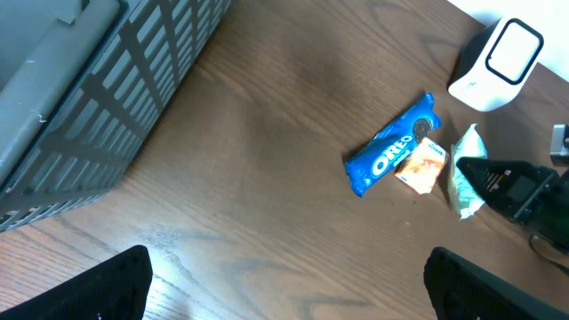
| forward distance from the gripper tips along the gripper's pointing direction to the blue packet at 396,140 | 31 centimetres. |
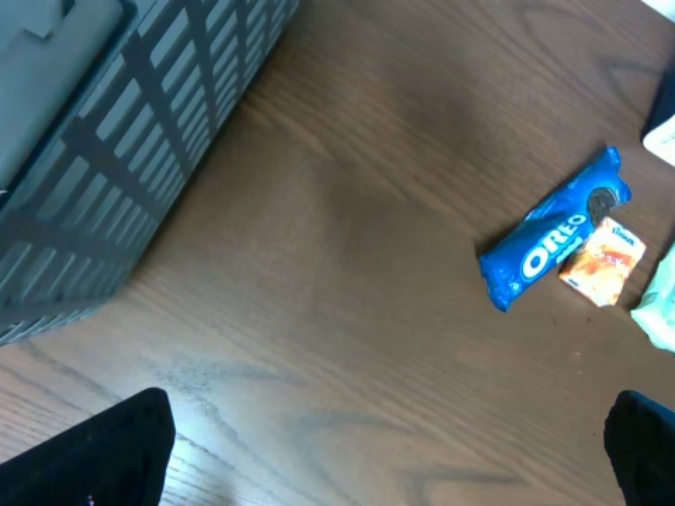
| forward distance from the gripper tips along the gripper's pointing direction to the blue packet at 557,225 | 31 centimetres. |
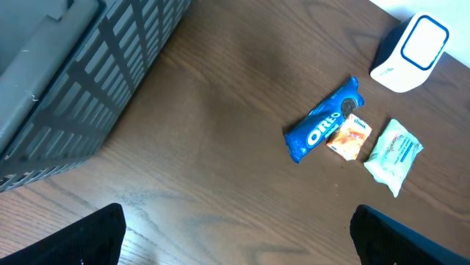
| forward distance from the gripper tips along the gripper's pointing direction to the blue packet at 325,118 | 31 centimetres. |
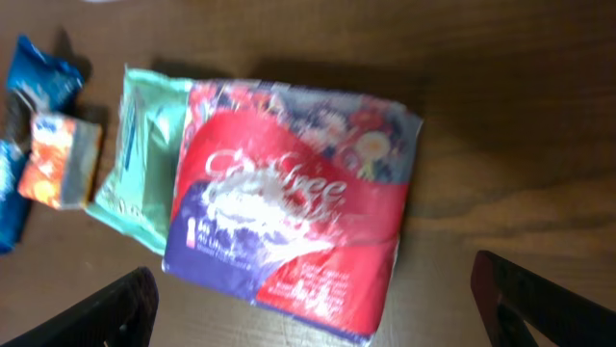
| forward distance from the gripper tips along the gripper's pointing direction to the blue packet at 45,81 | 19 centimetres. |
